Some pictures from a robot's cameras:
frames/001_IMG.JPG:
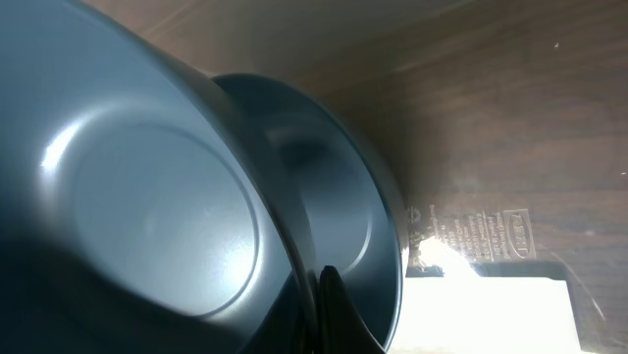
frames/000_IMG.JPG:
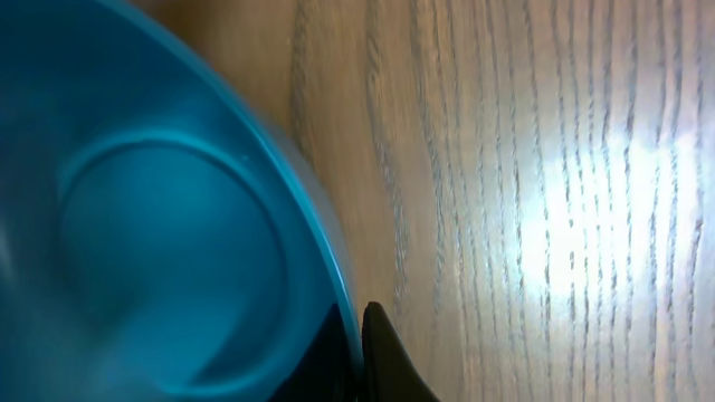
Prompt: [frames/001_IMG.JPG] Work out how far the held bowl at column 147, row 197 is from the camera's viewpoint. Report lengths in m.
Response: 0.132 meters

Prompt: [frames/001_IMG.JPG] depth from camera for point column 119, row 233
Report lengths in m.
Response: 0.139 meters

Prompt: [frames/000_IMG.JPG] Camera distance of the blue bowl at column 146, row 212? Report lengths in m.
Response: 0.129 meters

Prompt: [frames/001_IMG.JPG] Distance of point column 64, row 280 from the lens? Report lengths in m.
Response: 0.143 meters

